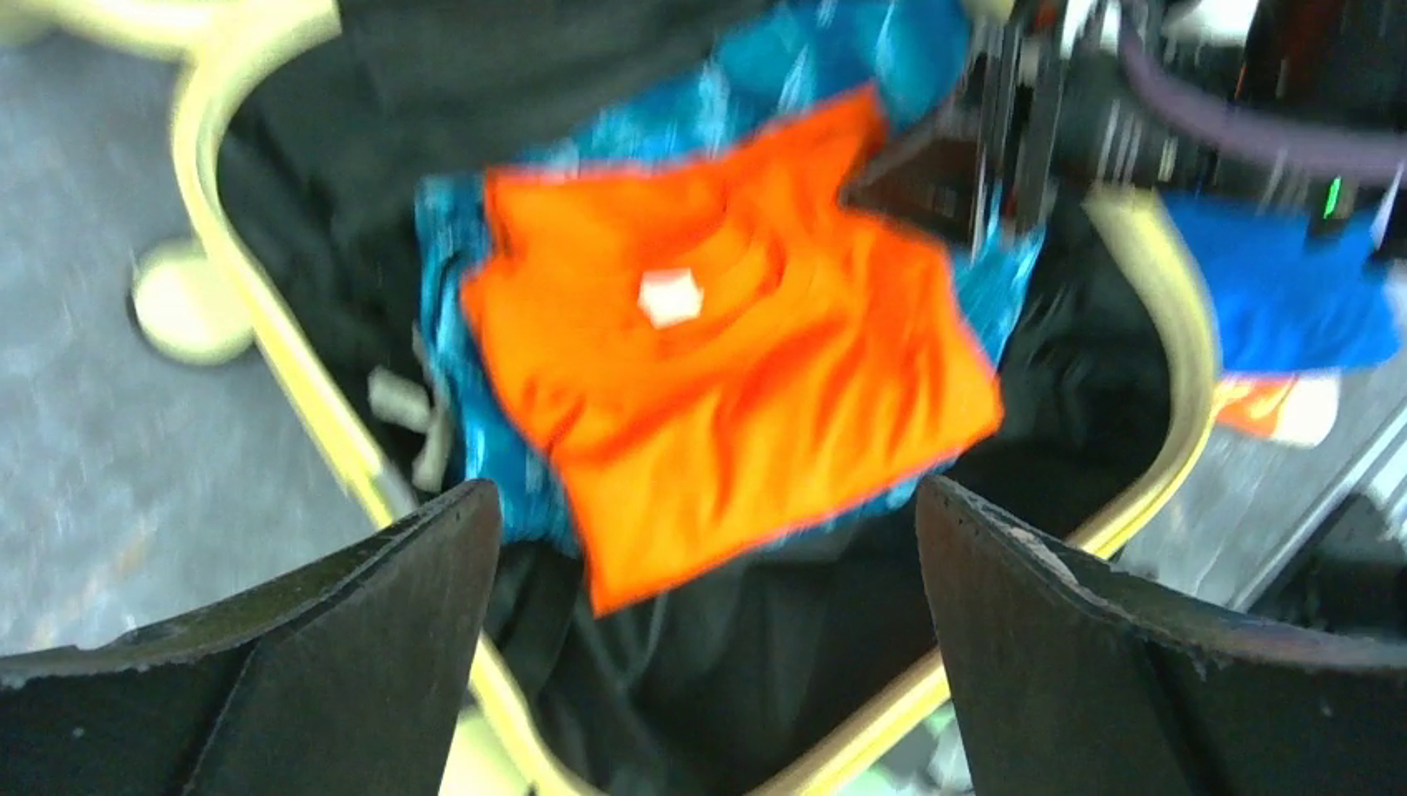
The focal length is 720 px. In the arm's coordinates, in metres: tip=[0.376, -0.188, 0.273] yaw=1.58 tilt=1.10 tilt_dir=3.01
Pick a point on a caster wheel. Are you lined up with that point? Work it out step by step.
Caster wheel: pixel (188, 310)
Where the gripper would land if it went straight down: (605, 521)
Error right in the picture: about -0.180 m
Error up in the picture: about 0.091 m
Picture right, in the arm's axes = (cos(yaw), sin(yaw)) = (cos(1.58), sin(1.58)) = (-0.009, 1.000)
Picture up, in the arm's axes = (-sin(yaw), cos(yaw)) = (-1.000, -0.009)
Move = error right * picture right + error up * picture up = -0.180 * (-0.009, 1.000) + 0.091 * (-1.000, -0.009) = (-0.089, -0.181) m
Target = tip + move = (0.376, -0.188) + (-0.089, -0.181) = (0.287, -0.369) m
Distance to move = sqrt((-0.089)^2 + (-0.181)^2) = 0.202 m
Lined up (within 0.02 m)? 0.202 >= 0.02, so no
